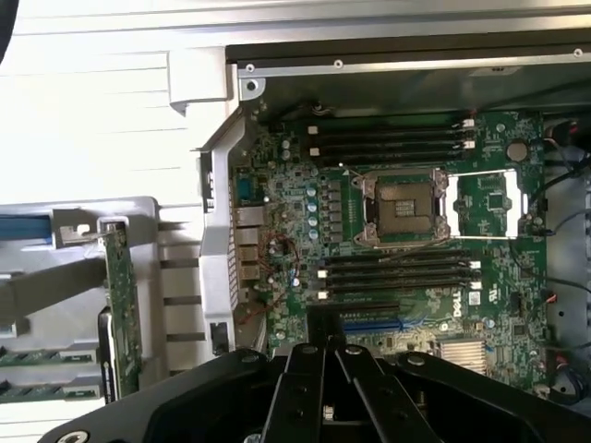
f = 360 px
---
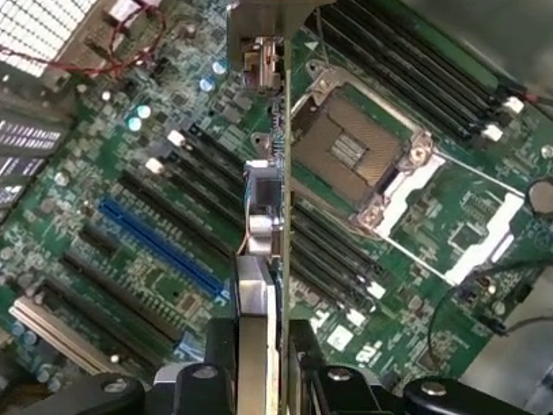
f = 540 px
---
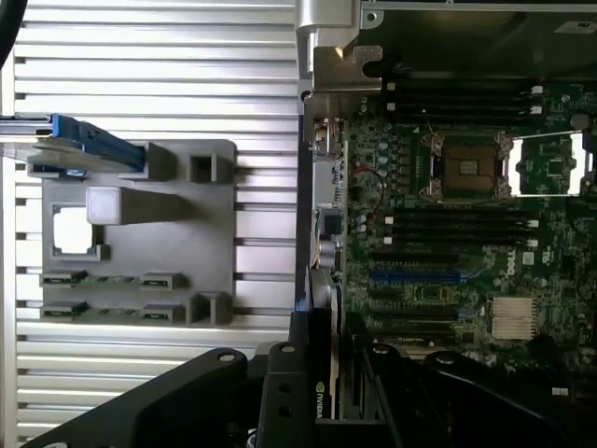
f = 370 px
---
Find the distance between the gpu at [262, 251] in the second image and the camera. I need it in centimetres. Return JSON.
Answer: {"value_cm": 15.5}
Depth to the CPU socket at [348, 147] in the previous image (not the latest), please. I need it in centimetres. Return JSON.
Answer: {"value_cm": 33.0}
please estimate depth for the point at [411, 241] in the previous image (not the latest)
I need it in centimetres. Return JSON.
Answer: {"value_cm": 33.8}
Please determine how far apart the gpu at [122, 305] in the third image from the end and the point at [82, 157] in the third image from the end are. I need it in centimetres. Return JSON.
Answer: {"value_cm": 16.8}
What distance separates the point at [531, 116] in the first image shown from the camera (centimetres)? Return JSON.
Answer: {"value_cm": 35.3}
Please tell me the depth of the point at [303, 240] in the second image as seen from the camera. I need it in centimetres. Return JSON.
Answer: {"value_cm": 32.9}
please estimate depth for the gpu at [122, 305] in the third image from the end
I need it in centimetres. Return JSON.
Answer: {"value_cm": 31.8}
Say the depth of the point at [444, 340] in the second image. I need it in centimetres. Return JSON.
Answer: {"value_cm": 34.4}
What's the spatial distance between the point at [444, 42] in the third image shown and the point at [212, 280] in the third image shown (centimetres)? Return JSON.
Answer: {"value_cm": 32.3}
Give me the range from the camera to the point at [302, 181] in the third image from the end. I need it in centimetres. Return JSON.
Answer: {"value_cm": 35.6}
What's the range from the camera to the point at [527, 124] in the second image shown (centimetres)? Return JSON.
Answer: {"value_cm": 34.0}
